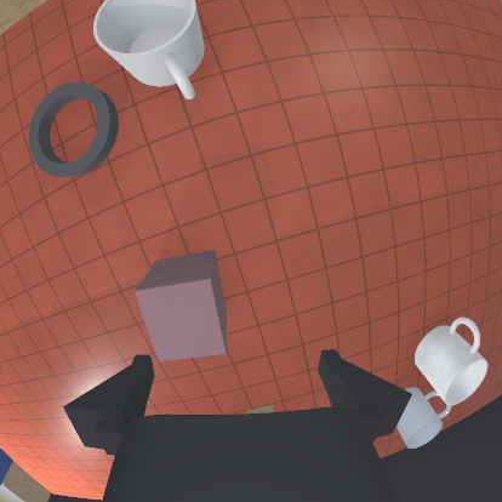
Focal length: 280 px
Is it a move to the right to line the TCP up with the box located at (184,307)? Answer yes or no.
no
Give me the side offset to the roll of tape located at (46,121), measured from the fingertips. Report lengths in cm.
It's 20.1 centimetres left.
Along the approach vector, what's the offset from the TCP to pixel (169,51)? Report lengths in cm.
Still 10.4 centimetres.
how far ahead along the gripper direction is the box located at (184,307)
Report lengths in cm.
Still 9.9 centimetres.
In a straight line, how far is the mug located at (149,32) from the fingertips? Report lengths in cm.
The gap is 32.5 centimetres.
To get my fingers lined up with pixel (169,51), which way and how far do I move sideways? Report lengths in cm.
About 4.7 centimetres left.
